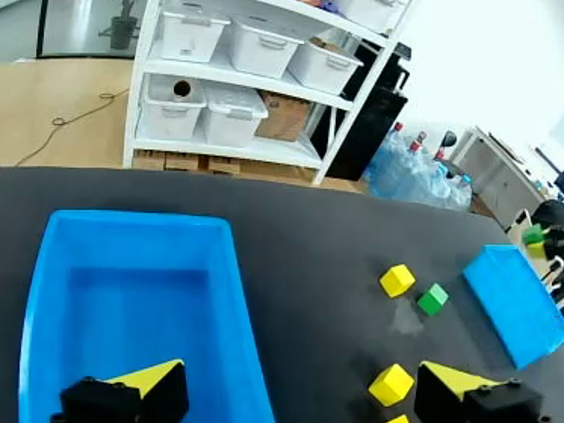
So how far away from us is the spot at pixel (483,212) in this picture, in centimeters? Looks like 240.6 centimeters.
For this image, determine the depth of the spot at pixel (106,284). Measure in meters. The camera is 0.270 meters from the spot at pixel (106,284).
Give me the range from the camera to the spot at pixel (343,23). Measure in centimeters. 126.8 centimeters from the camera.
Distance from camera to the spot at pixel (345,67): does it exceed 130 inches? No.
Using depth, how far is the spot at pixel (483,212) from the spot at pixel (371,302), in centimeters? approx 261.2 centimeters
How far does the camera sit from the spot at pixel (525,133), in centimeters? Close to 260.8 centimeters.
